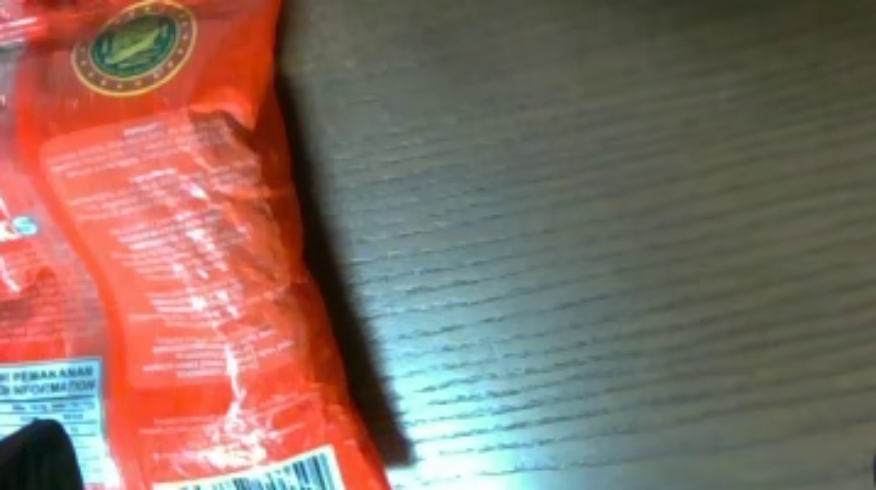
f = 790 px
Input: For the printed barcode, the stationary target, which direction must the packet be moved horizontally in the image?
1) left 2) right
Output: 2
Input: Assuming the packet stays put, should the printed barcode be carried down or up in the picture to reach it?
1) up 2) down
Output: 1
